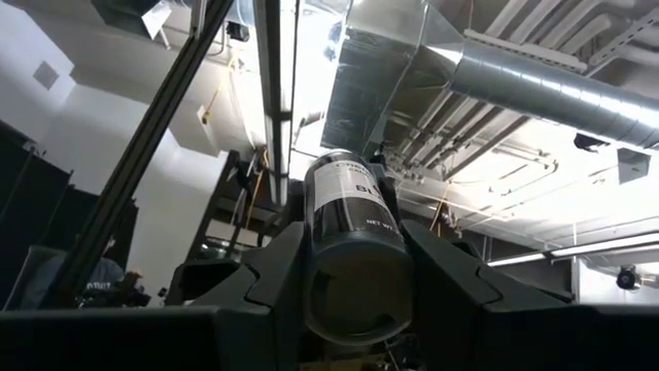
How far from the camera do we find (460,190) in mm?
4033

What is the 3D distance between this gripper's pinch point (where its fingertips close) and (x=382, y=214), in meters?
0.018

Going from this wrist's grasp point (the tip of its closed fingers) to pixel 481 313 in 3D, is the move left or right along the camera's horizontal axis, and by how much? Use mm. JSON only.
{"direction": "right", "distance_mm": 17}

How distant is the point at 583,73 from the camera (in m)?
2.218

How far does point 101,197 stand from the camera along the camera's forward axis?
555 mm

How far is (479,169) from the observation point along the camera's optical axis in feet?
12.007

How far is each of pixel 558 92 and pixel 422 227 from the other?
7.953 ft

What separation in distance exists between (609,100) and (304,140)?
2.502m

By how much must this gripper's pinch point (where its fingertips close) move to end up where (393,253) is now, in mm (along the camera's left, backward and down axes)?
(-6, 28, -1)

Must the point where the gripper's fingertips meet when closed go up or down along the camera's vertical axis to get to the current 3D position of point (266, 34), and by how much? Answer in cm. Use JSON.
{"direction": "up", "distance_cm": 78.4}

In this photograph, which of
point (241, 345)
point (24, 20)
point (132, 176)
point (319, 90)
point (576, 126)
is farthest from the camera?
point (24, 20)

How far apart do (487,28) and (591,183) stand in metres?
2.209

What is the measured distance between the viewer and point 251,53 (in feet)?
9.234

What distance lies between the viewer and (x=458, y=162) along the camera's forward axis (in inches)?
144.16

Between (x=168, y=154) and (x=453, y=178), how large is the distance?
3.289m

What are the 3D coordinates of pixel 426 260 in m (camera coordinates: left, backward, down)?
(-0.024, -0.081, 0.019)

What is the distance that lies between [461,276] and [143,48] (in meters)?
3.691

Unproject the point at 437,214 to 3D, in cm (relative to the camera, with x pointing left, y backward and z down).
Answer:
(-148.7, -454.2, 43.9)

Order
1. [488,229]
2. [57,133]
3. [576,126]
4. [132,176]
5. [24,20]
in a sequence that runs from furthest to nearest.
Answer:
[488,229], [57,133], [24,20], [576,126], [132,176]

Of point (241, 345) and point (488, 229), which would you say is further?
point (488, 229)

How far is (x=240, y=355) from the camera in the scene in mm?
44

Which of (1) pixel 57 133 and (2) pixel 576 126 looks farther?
(1) pixel 57 133

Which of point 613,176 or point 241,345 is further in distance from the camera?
point 613,176

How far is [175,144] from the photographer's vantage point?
3895mm

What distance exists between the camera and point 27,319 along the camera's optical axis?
35 mm

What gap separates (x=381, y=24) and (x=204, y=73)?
5.775 feet

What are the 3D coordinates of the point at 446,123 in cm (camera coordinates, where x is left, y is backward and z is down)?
(-111.8, -314.6, -55.6)
